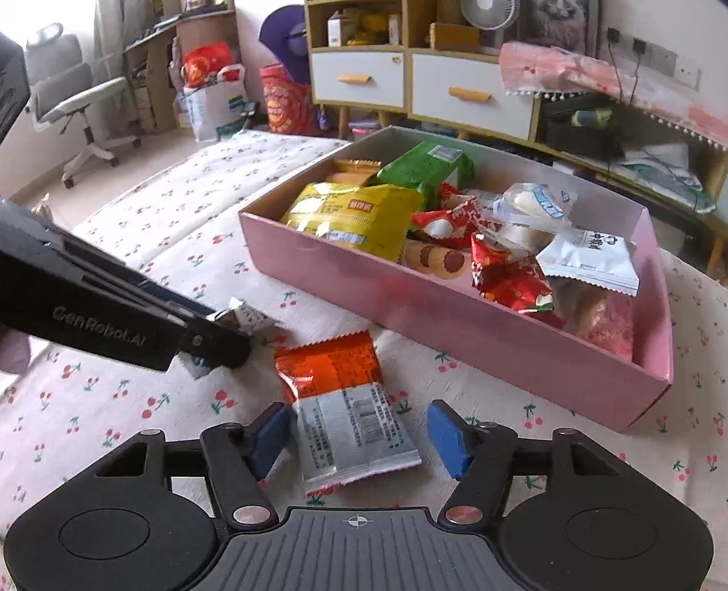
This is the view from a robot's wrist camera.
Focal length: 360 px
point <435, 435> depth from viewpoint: 11.3 centimetres
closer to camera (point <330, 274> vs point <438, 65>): Point <330, 274>
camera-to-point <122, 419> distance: 15.6 centimetres
